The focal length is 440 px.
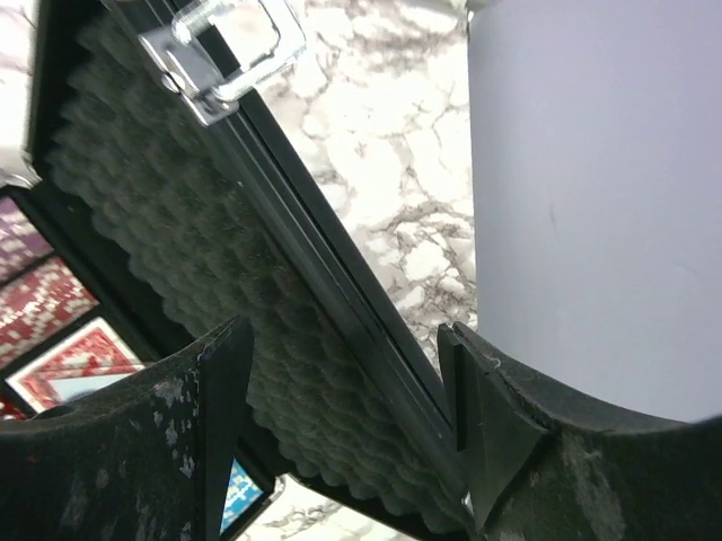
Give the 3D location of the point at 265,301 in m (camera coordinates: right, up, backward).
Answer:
(-0.045, -0.013, -0.201)

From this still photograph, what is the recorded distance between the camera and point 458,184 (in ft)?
1.621

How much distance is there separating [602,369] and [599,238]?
12.0 cm

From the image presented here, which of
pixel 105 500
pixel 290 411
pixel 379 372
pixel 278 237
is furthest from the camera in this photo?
pixel 290 411

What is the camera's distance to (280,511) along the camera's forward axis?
0.390m

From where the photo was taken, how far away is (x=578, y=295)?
422 millimetres

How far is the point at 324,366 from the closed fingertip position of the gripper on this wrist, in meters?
0.062

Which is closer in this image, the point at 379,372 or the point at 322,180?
the point at 379,372

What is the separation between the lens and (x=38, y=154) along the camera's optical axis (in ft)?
0.827

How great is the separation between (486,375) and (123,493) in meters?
0.072

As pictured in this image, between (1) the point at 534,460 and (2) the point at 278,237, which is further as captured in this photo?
(2) the point at 278,237

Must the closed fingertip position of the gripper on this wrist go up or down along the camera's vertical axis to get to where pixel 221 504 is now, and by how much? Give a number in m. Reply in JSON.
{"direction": "down", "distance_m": 0.042}

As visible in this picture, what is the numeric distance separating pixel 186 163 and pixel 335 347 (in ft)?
0.307

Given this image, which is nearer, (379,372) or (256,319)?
(379,372)

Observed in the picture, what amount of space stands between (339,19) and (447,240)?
246mm

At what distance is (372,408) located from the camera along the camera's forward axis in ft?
0.651

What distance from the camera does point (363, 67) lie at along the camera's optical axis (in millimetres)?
436

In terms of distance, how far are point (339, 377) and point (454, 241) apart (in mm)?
321

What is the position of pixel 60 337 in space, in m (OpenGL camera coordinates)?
(-0.200, -0.042, -0.288)

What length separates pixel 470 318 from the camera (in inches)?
19.77

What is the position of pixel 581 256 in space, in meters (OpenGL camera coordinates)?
(0.206, 0.016, -0.418)

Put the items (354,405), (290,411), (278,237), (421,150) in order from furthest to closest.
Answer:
(421,150), (290,411), (354,405), (278,237)

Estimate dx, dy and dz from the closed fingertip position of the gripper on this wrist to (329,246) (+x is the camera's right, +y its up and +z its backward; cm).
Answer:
(-0.6, 2.9, -0.5)

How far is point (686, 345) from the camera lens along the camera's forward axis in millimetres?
343

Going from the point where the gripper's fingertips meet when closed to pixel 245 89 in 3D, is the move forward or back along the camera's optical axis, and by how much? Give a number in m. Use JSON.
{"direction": "back", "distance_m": 0.022}

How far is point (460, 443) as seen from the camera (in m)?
0.125
